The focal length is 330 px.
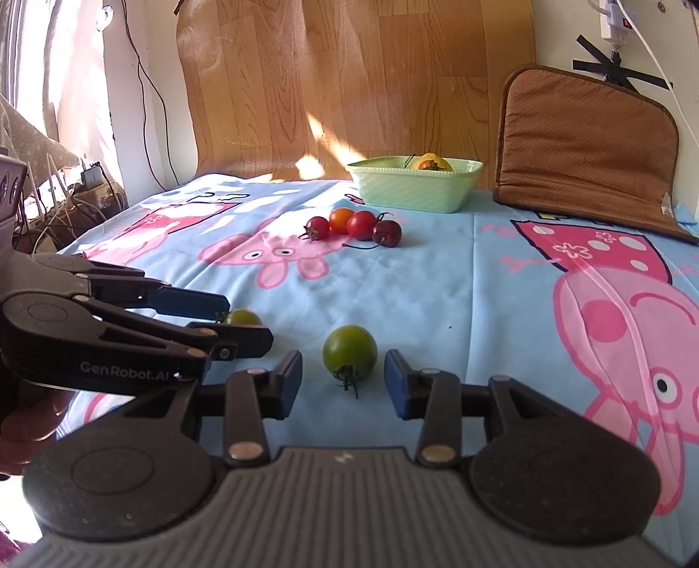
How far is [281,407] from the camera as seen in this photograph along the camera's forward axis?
0.093m

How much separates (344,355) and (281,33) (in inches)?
25.40

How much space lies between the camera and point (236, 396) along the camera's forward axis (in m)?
0.078

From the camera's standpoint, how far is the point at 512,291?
217mm

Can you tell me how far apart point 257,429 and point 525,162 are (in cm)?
56.9

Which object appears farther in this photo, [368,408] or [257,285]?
[257,285]

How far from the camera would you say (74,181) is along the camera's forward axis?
0.618 m

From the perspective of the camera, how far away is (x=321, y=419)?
14.7 centimetres

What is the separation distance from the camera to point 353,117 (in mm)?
554

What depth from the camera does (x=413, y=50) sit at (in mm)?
435

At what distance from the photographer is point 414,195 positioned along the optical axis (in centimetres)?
38.0

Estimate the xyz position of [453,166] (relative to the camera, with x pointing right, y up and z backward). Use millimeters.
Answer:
(178, 185, -479)

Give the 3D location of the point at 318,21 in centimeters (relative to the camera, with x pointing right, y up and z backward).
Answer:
(-4.4, 48.5, -46.3)

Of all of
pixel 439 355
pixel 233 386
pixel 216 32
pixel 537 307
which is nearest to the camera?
pixel 233 386

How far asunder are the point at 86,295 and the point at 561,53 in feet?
2.194

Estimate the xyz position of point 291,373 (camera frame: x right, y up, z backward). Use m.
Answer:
(-0.018, -0.032, -0.111)

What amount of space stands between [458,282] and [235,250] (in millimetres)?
221

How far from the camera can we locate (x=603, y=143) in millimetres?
379

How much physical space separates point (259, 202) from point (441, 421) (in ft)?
1.537

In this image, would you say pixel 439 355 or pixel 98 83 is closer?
pixel 439 355

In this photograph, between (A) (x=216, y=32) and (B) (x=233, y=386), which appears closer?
(B) (x=233, y=386)

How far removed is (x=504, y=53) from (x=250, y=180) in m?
0.549

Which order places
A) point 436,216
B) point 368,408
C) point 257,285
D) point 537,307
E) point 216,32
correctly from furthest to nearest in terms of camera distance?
point 216,32 → point 436,216 → point 257,285 → point 537,307 → point 368,408
